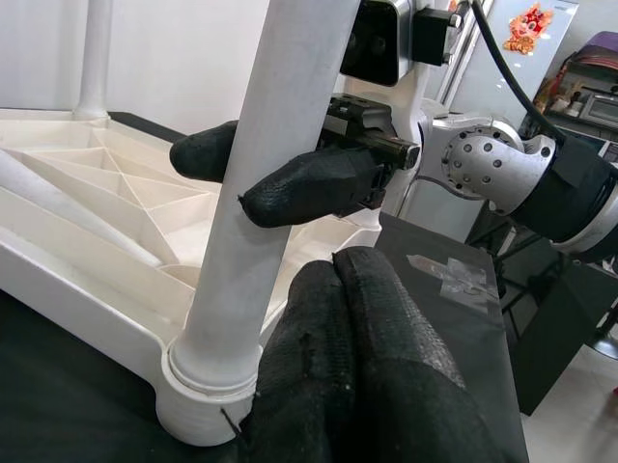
the spot at pixel <46, 211> z-depth: 25.5 cm
camera depth of the spot at pixel <133, 365>: 22.4 cm
viewer distance to the spot at pixel <189, 370>: 19.4 cm
distance the spot at pixel <265, 381> to the spot at pixel <133, 365>: 19.2 cm
nearest to cam (the spot at pixel <265, 381>|the spot at pixel <379, 255>): the spot at pixel <265, 381>
the spot at pixel <14, 236> distance from lens: 25.7 cm
the spot at pixel <292, 73> camera depth: 14.5 cm
